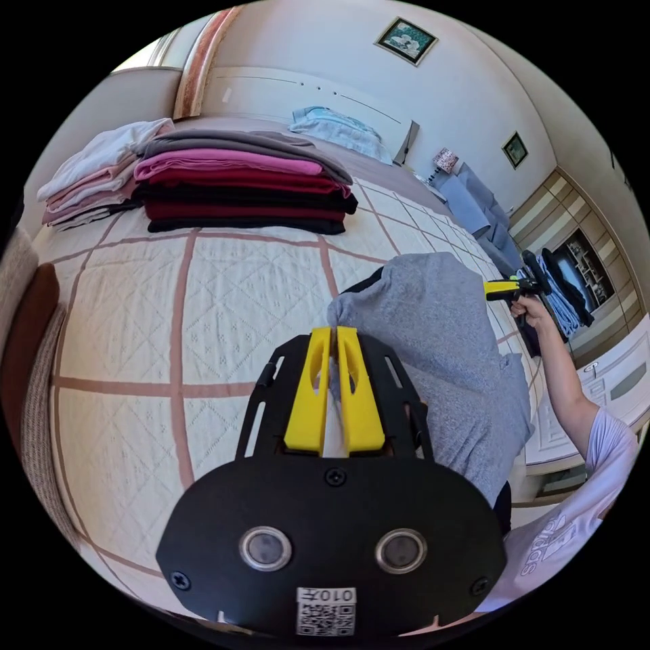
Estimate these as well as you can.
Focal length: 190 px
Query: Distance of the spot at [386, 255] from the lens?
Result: Approx. 33.1 centimeters
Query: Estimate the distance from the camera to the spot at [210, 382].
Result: Approx. 14.3 centimeters
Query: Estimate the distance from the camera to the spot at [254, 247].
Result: Approx. 22.1 centimeters
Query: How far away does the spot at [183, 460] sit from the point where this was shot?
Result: Approx. 10.3 centimeters
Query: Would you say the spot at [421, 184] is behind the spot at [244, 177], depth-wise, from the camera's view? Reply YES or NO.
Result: YES
